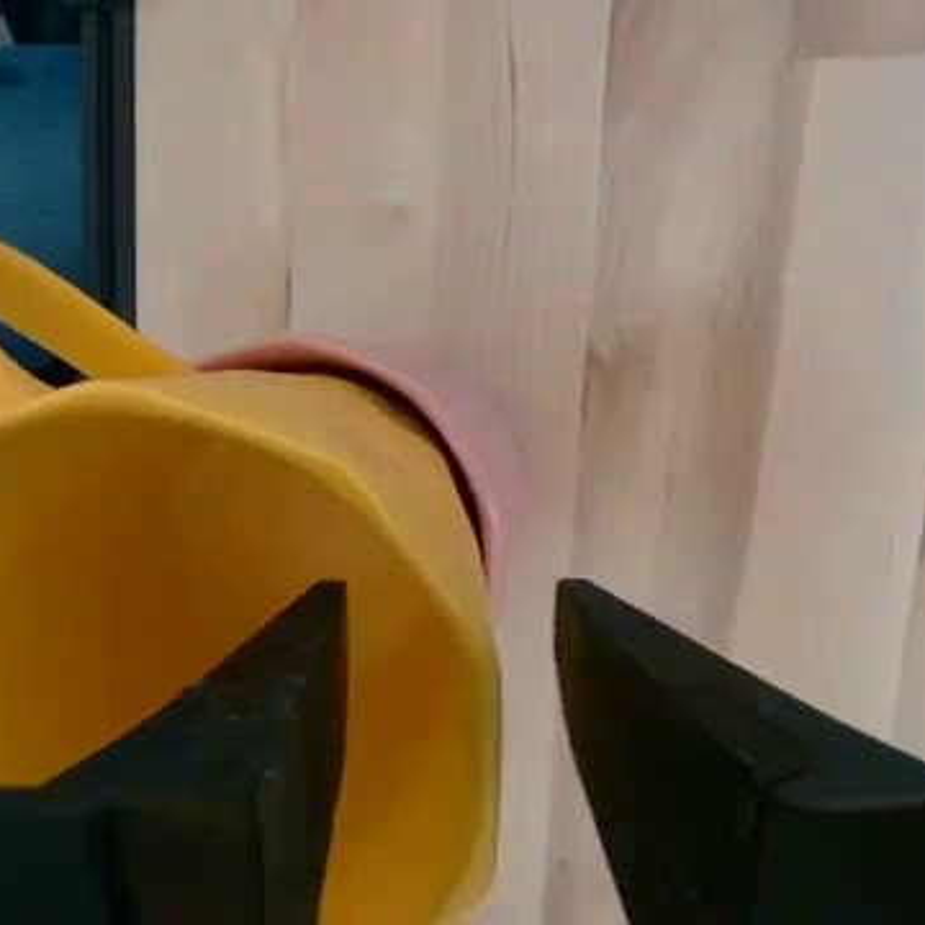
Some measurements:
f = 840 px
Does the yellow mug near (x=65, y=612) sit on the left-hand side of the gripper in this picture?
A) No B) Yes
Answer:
B
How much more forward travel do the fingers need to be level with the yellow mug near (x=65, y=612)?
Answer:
10 mm
